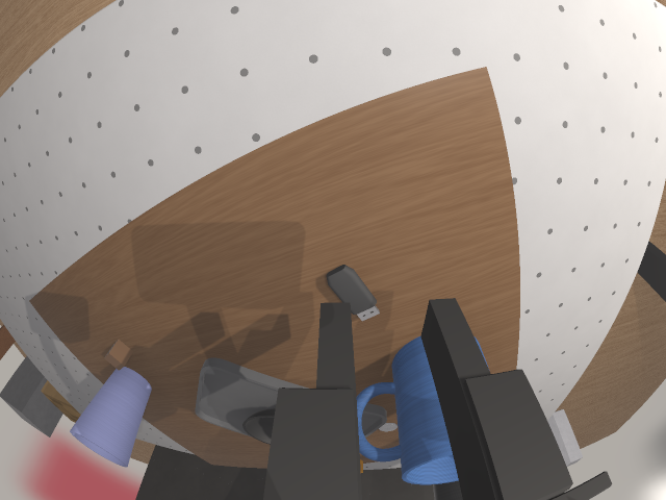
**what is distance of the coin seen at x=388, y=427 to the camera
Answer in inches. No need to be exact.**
12 inches

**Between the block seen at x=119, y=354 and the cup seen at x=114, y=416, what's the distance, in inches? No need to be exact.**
3 inches

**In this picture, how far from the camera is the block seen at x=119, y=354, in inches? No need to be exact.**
10 inches

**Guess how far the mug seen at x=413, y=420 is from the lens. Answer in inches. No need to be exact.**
7 inches

